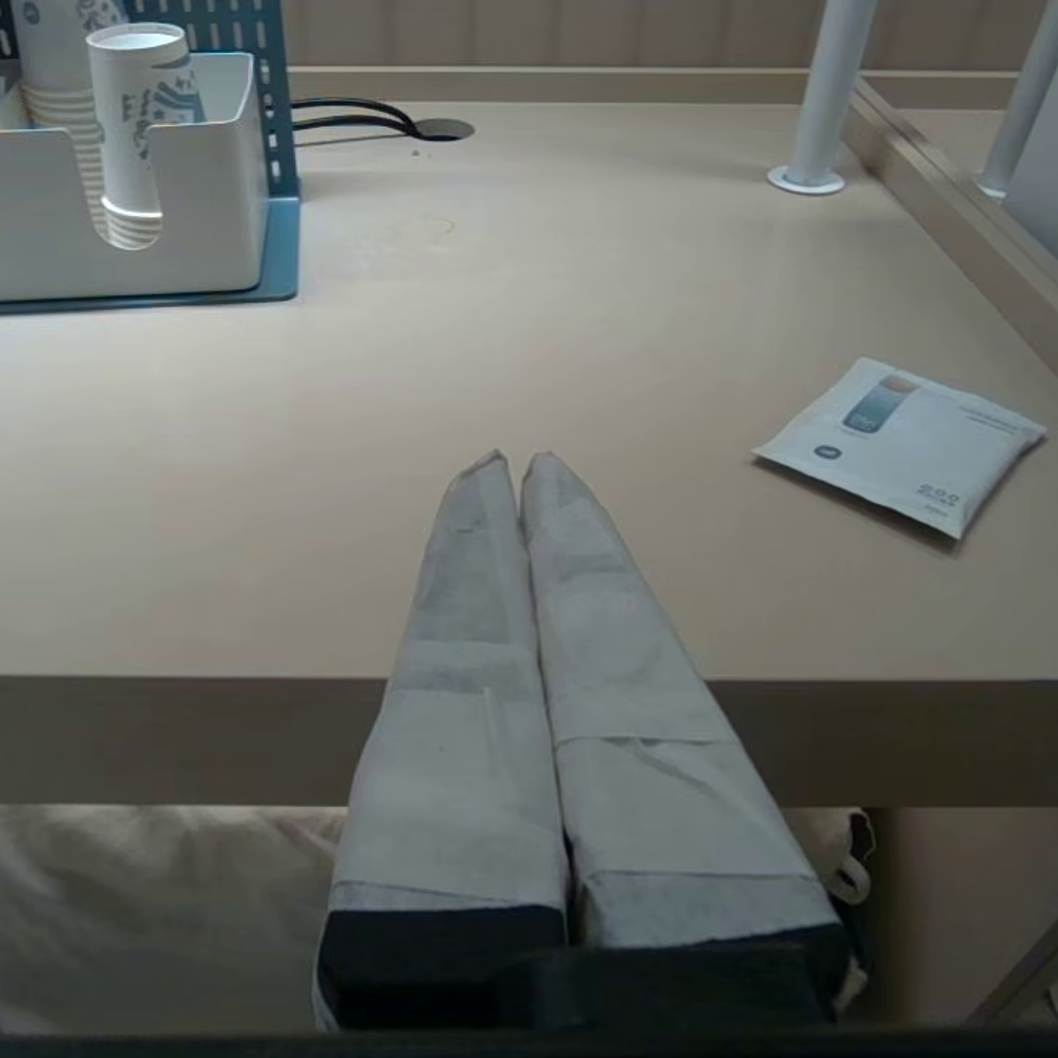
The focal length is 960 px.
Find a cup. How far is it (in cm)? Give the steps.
Pixel: (135, 53)
Edge pixels: (99, 123), (204, 110)
Size in pixels = sqrt((204 - 99)**2 + (123 - 110)**2) = 106 px
True size ~ 5.6 cm
Distance from the camera = focal length * true size / size in pixels = 960 * 5.6 / 106 = 50.7 cm
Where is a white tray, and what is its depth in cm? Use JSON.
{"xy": [12, 247], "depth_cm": 54.4}
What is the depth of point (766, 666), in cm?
36.2
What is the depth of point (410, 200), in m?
0.691
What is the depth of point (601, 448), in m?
0.466
